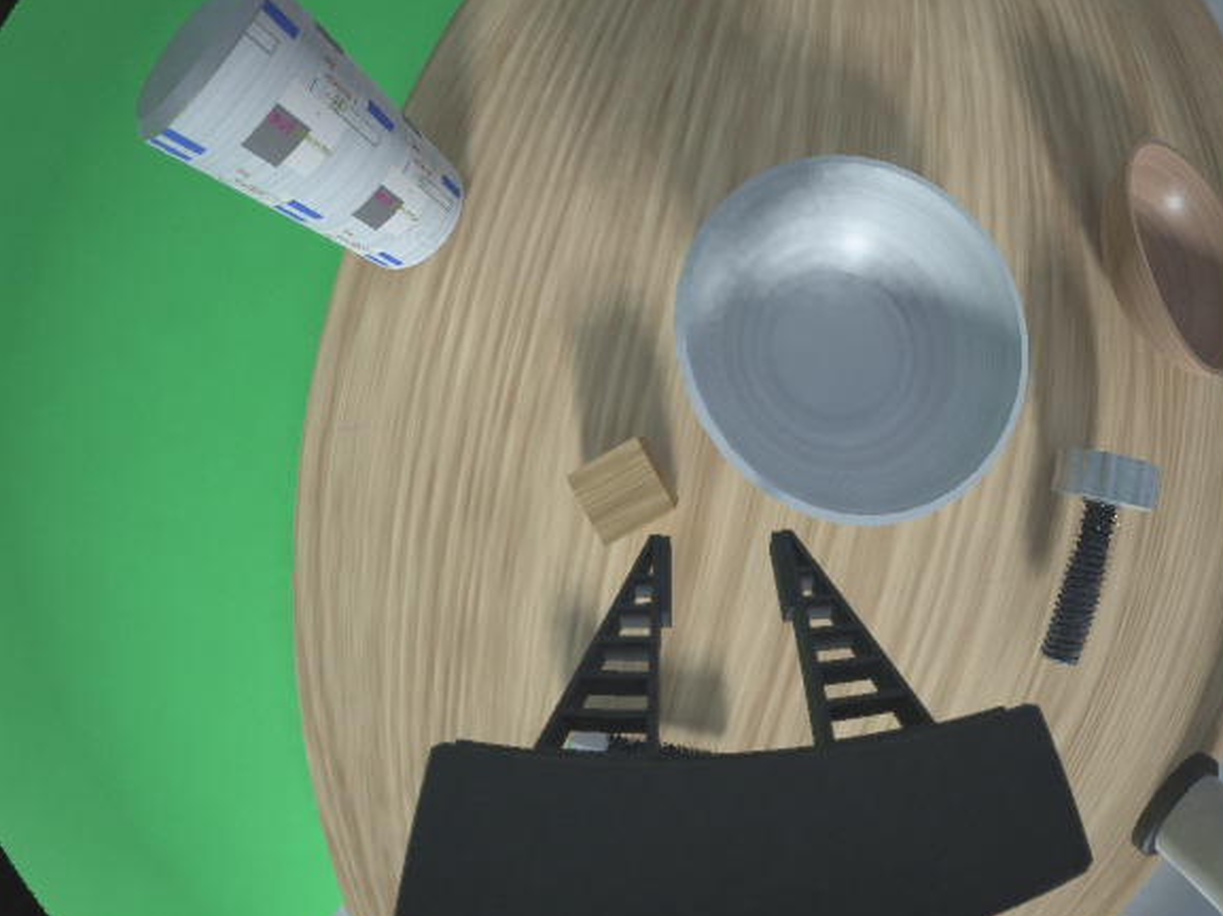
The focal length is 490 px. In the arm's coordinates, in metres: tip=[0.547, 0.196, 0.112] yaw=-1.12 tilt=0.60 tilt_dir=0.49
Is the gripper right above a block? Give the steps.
Block: at (624, 490)
Going straight down, the gripper lands at: (714, 512)
Gap right in the picture ~ -0.028 m
Gap up in the picture ~ 0.011 m
Picture right, in the arm's axes = (cos(yaw), sin(yaw)) = (cos(-1.12), sin(-1.12)) = (0.436, -0.900)
Picture up, in the arm's axes = (-sin(yaw), cos(yaw)) = (0.900, 0.436)
Move = gap right * picture right + gap up * picture up = -0.028 * (0.436, -0.900) + 0.011 * (0.900, 0.436) = (-0.002, 0.030) m
New position = tip + move = (0.547, 0.196) + (-0.002, 0.030) = (0.545, 0.226) m
Distance to move = sqrt((-0.002)**2 + 0.030**2) = 0.030 m
Lined up (within 0.02 m)? 0.030 >= 0.02, so no
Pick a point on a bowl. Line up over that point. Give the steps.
Bowl: at (851, 340)
Going straight down, the gripper lands at: (714, 512)
Gap right in the picture ~ 0.052 m
Gap up in the picture ~ 0.060 m
Picture right, in the arm's axes = (cos(yaw), sin(yaw)) = (cos(-1.12), sin(-1.12)) = (0.436, -0.900)
Picture up, in the arm's axes = (-sin(yaw), cos(yaw)) = (0.900, 0.436)
Move = gap right * picture right + gap up * picture up = 0.052 * (0.436, -0.900) + 0.060 * (0.900, 0.436) = (0.077, -0.021) m
New position = tip + move = (0.547, 0.196) + (0.077, -0.021) = (0.624, 0.175) m
Distance to move = sqrt(0.077**2 + (-0.021)**2) = 0.080 m
Lined up before the move (within 0.02 m)? 0.080 >= 0.02, so no
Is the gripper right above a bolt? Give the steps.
Bolt: at (1094, 537)
Going straight down, the gripper lands at: (714, 512)
Gap right in the picture ~ 0.149 m
Gap up in the picture ~ -0.018 m
Picture right, in the arm's axes = (cos(yaw), sin(yaw)) = (cos(-1.12), sin(-1.12)) = (0.436, -0.900)
Picture up, in the arm's axes = (-sin(yaw), cos(yaw)) = (0.900, 0.436)
Move = gap right * picture right + gap up * picture up = 0.149 * (0.436, -0.900) + (-0.018) * (0.900, 0.436) = (0.049, -0.142) m
New position = tip + move = (0.547, 0.196) + (0.049, -0.142) = (0.596, 0.054) m
Distance to move = sqrt(0.049**2 + (-0.142)**2) = 0.150 m
Lined up (within 0.02 m)? 0.150 >= 0.02, so no
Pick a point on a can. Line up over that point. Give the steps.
Can: at (297, 126)
Going straight down, the gripper lands at: (714, 512)
Gap right in the picture ~ -0.103 m
Gap up in the picture ~ 0.111 m
Picture right, in the arm's axes = (cos(yaw), sin(yaw)) = (cos(-1.12), sin(-1.12)) = (0.436, -0.900)
Picture up, in the arm's axes = (-sin(yaw), cos(yaw)) = (0.900, 0.436)
Move = gap right * picture right + gap up * picture up = -0.103 * (0.436, -0.900) + 0.111 * (0.900, 0.436) = (0.055, 0.141) m
New position = tip + move = (0.547, 0.196) + (0.055, 0.141) = (0.602, 0.337) m
Distance to move = sqrt(0.055**2 + 0.141**2) = 0.151 m
Lined up before the move (within 0.02 m)? 0.151 >= 0.02, so no
